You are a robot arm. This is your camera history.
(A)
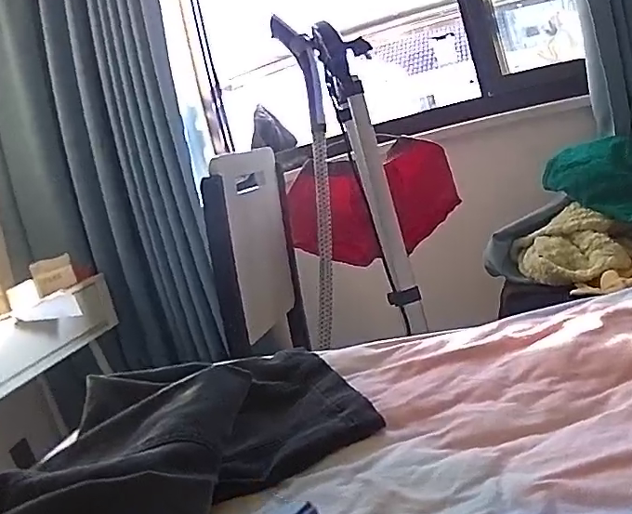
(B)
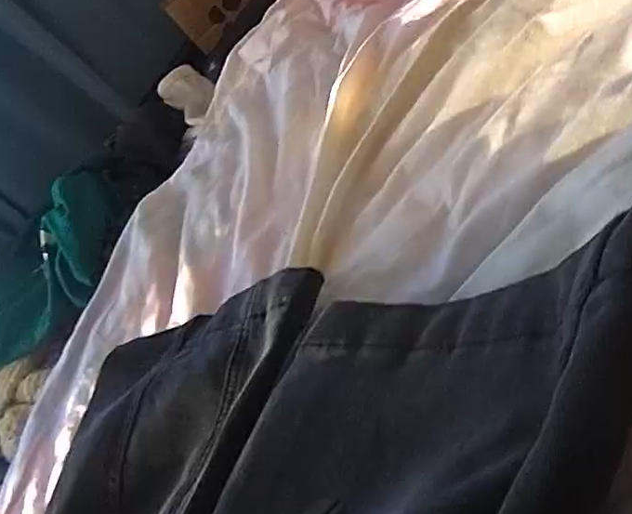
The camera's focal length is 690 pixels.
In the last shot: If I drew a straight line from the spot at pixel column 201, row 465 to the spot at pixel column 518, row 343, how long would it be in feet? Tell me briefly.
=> 0.8ft or so.
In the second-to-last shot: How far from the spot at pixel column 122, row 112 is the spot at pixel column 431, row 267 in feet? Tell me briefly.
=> Approximately 3.5ft.
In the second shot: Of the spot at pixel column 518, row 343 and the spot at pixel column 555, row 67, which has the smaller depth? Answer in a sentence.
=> The spot at pixel column 518, row 343 is in front.
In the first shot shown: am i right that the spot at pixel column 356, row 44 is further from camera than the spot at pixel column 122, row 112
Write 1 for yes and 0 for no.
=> 0
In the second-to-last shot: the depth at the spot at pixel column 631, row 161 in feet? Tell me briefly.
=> Maybe 5.1ft.
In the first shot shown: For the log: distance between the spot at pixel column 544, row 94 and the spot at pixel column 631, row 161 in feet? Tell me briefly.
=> Around 1.4ft, point to point.
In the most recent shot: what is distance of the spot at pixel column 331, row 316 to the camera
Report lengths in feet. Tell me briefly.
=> About 1.1ft from the camera.
